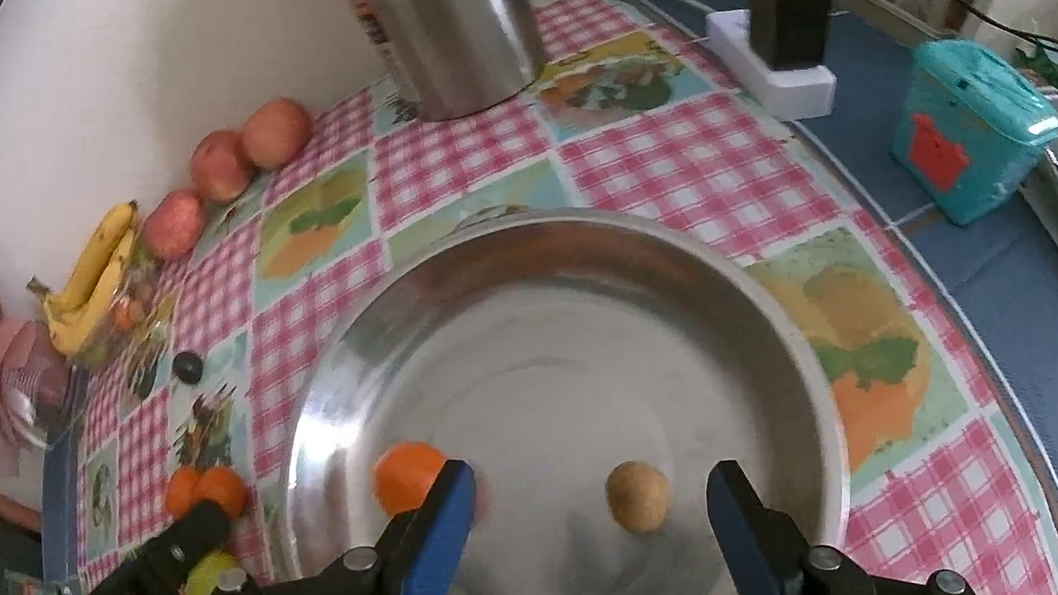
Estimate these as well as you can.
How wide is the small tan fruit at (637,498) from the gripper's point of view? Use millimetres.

23 millimetres

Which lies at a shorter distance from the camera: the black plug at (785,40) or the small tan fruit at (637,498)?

the small tan fruit

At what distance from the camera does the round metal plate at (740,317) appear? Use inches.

6.8 inches

